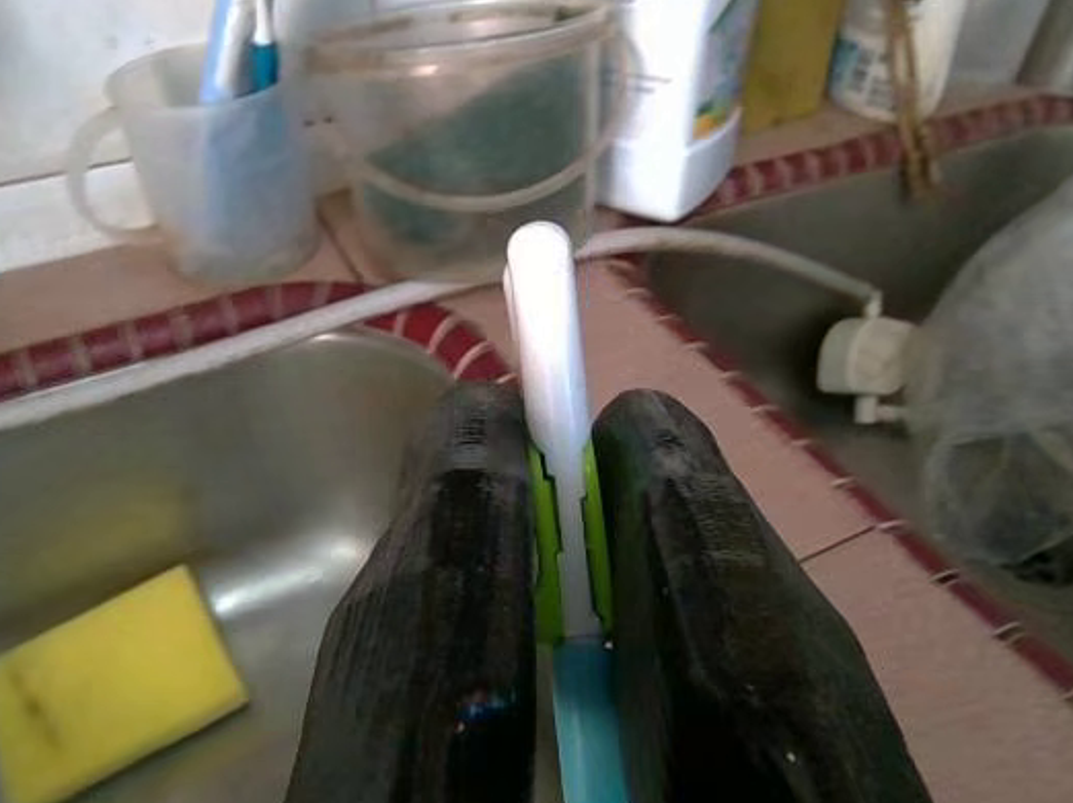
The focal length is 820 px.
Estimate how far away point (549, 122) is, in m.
0.307
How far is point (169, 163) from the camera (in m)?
0.305
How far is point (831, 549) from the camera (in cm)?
23.8
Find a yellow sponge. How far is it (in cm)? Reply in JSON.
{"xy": [105, 684], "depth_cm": 34.4}
